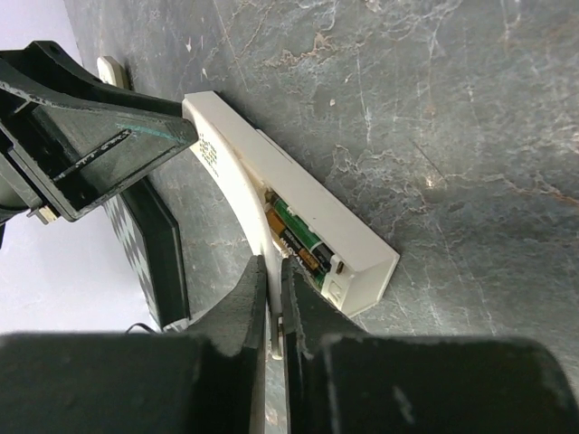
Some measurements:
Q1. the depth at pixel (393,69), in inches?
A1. ~4.8 inches

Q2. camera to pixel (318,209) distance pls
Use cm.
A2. ~15.5 centimeters

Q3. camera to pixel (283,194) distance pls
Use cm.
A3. ~15.8 centimeters

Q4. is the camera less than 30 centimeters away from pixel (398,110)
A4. yes

